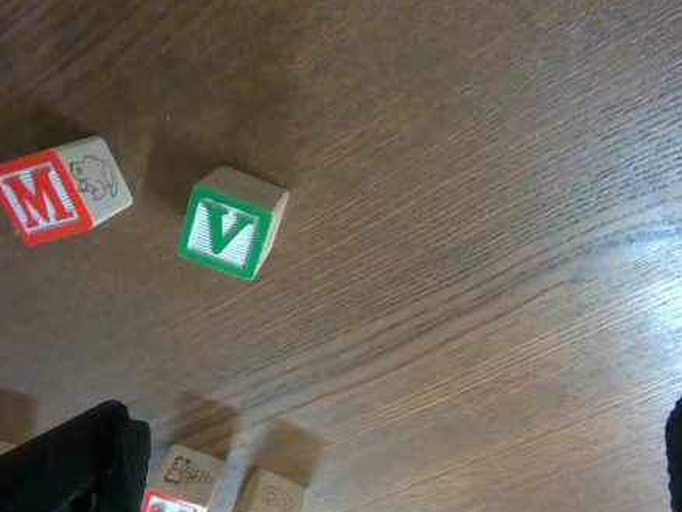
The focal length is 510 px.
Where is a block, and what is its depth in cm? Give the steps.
Location: (63, 190)
Edges: (47, 149), (73, 234)
Apparent span = sqrt((73 - 47)^2 + (234 - 149)^2) = 89 px
True span: about 3.1 cm
Depth = focal length * true span / apparent span = 510 * 3.1 / 89 = 17.8 cm
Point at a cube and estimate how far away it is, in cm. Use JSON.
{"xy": [270, 501], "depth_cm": 25.4}
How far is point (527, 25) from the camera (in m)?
0.181
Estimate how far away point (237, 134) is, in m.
0.199
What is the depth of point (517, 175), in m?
0.202
